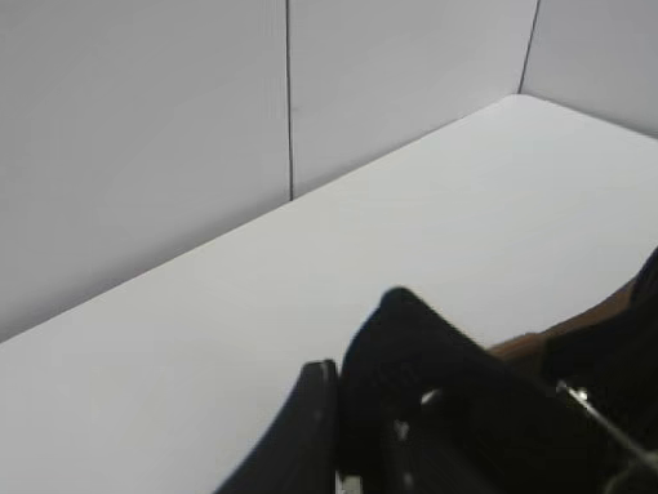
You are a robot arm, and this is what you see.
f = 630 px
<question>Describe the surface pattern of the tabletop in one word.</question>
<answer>Plain</answer>
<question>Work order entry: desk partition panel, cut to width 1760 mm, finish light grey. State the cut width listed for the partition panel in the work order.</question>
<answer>The listed cut width is 1760 mm.</answer>
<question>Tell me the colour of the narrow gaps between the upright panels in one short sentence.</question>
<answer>The gaps between the panels are dark grey.</answer>
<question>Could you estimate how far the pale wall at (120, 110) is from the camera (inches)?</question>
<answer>around 16.5 in</answer>
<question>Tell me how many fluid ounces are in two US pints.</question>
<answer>Two US pints contain 32 US fluid ounces.</answer>
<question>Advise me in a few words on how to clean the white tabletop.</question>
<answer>Wipe gently with a soft, damp cloth.</answer>
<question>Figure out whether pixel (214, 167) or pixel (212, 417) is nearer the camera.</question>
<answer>pixel (212, 417)</answer>
